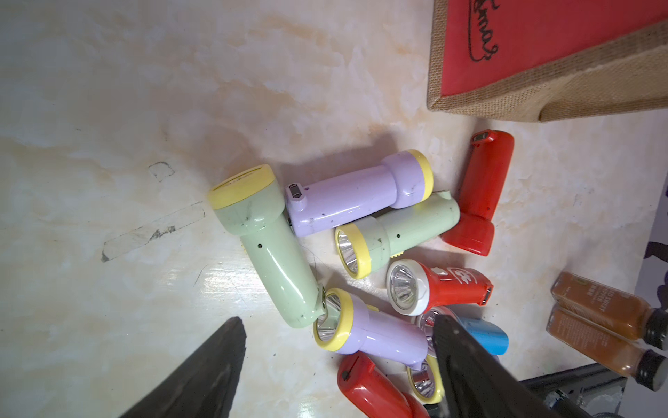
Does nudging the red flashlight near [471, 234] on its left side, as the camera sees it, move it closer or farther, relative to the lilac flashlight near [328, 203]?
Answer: Farther.
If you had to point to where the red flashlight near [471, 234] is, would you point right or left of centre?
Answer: Right.
